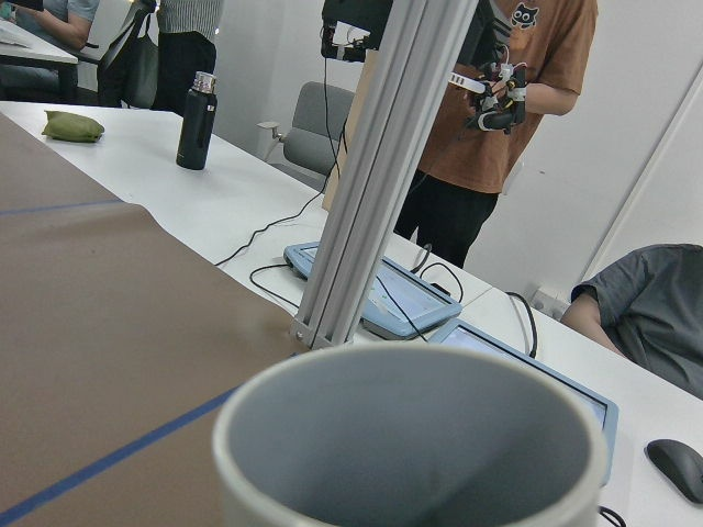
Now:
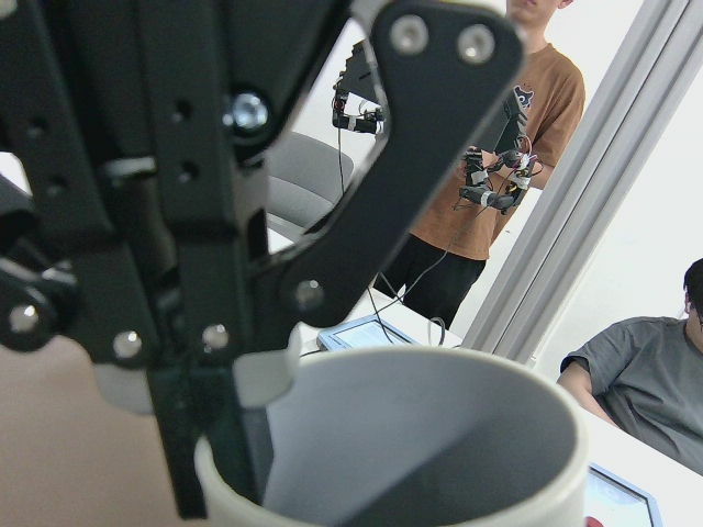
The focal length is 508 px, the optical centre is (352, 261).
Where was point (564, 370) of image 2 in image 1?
[573, 300]
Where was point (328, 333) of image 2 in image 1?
[297, 248]
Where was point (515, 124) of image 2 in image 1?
[491, 32]
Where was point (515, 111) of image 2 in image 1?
[490, 17]
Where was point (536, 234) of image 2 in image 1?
[381, 87]
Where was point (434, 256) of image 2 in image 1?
[439, 189]
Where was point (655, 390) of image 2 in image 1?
[667, 317]
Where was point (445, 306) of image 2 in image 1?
[455, 242]
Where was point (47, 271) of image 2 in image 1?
out of view
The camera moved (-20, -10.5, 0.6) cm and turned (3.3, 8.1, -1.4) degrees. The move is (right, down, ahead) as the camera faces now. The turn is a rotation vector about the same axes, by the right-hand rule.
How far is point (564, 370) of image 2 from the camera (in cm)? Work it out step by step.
In image 1: (573, 300)
Lens distortion: small
Corrected for the turn = (573, 300) rotated by (-3.3, -8.1, 1.4) degrees = (492, 331)
Disparity in x = 492 − 564 = -72 px
Pixels from centre = 492 − 352 = 140 px
Depth = (focal length × move right − pixels from centre × move ahead) ÷ disparity = (508 × (-20) − 140 × 0.6) ÷ (-72) = (-10160 − 84) ÷ (-72) = -10244 ÷ (-72) = 142.3 cm
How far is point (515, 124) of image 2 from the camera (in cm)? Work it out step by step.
In image 1: (491, 32)
Lens distortion: small
Corrected for the turn = (491, 32) rotated by (-3.3, -8.1, 1.4) degrees = (419, 75)
Disparity in x = 419 − 515 = -96 px
Pixels from centre = 419 − 352 = 67 px
Depth = (focal length × move right − pixels from centre × move ahead) ÷ disparity = (508 × (-20) − 67 × 0.6) ÷ (-96) = (-10160 − 40.2) ÷ (-96) = -10200.2 ÷ (-96) = 106.3 cm
